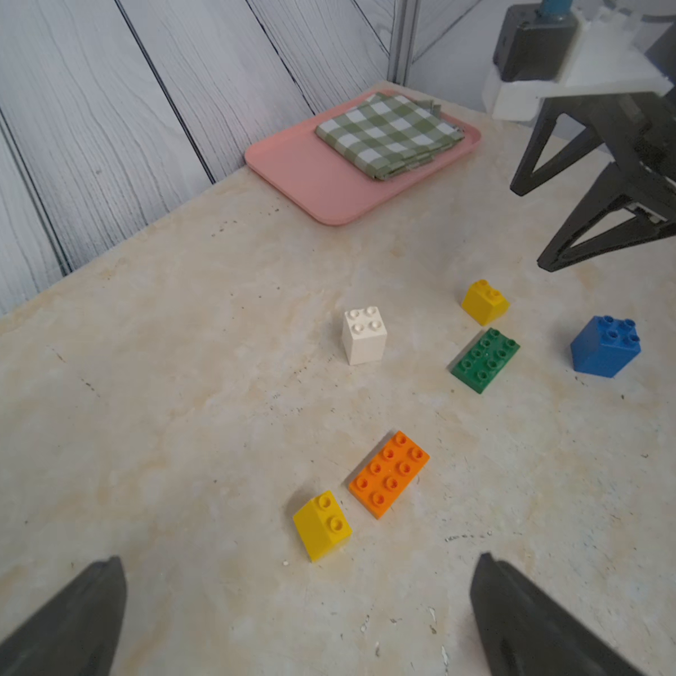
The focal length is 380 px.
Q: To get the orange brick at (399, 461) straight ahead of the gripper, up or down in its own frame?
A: Shift down.
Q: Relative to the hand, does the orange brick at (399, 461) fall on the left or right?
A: I'd say right.
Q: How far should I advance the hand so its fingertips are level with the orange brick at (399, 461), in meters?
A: 0.167 m in the pointing direction.
